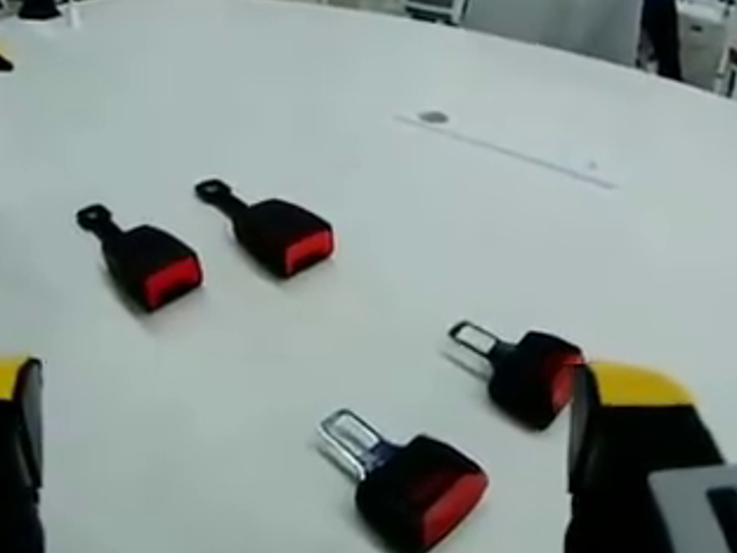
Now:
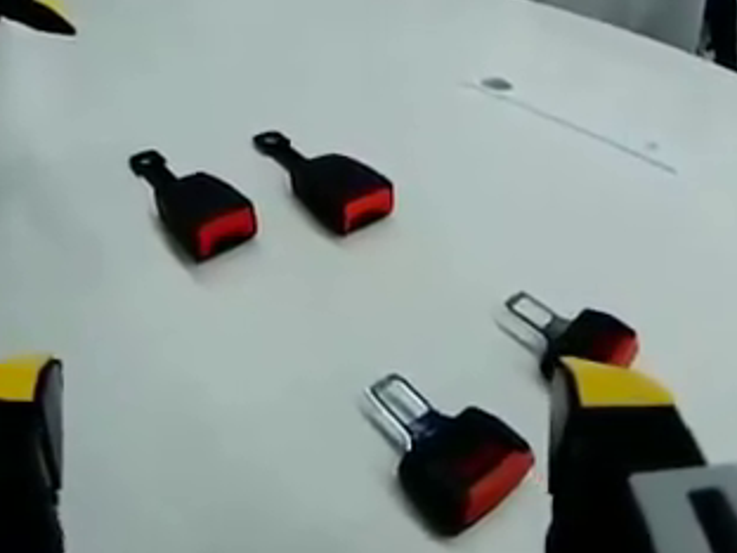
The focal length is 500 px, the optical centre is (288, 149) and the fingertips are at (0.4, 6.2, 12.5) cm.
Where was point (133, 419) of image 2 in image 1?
[95, 466]
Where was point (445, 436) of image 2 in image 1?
[396, 464]
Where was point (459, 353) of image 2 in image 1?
[405, 384]
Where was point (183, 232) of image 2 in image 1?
[131, 284]
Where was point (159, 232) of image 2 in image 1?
[108, 285]
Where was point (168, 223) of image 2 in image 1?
[117, 275]
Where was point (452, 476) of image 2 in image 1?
[405, 502]
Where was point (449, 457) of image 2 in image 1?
[402, 484]
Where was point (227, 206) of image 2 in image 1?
[173, 257]
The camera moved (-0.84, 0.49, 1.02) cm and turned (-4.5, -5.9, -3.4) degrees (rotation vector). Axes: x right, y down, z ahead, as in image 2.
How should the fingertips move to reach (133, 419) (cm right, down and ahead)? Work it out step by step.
In image 1: (95, 466)
Lens distortion: too large to triangulate
Depth by eye: about 21.5 cm
Right of the camera: about -7.7 cm
Down from the camera: about 13.5 cm
From the fingertips = (right, down, depth) - fingertips = (-7.7, 13.5, 21.5) - (0.4, 6.2, 12.5) = (-8.1, 7.3, 9.0) cm
Between the fingers? no
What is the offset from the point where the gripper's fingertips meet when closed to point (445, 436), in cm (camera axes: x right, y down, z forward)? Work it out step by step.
In image 1: (396, 464)
Lens distortion: too large to triangulate
Depth by eye: about 18.5 cm
Right of the camera: about 6.8 cm
Down from the camera: about 12.5 cm
From the fingertips = (right, down, depth) - fingertips = (6.8, 12.5, 18.5) - (0.4, 6.2, 12.5) = (6.4, 6.3, 6.0) cm
Between the fingers? no
